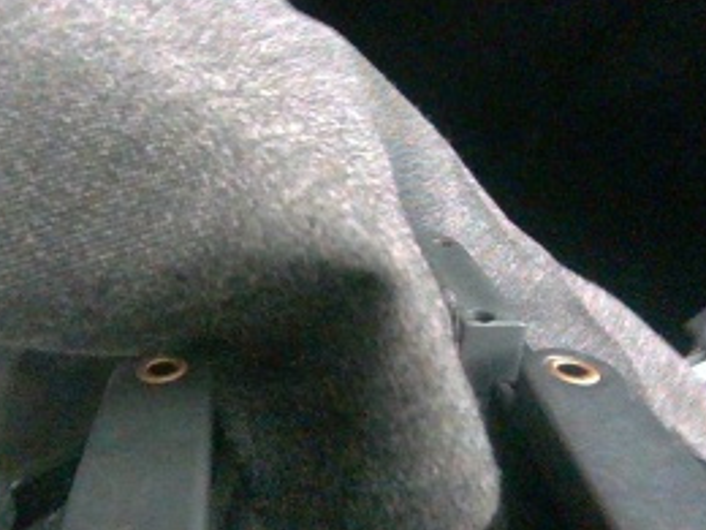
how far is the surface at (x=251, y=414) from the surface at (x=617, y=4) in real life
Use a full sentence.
Between the surface at (x=617, y=4) and the surface at (x=251, y=414), the distance is 1078 millimetres.

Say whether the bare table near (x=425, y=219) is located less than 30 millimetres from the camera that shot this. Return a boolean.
I can't see the bare table here.

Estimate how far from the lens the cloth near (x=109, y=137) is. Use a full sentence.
The scene depth at the cloth near (x=109, y=137) is 66 millimetres.

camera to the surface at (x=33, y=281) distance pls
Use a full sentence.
From the look of it, the surface at (x=33, y=281) is 67 millimetres from the camera.

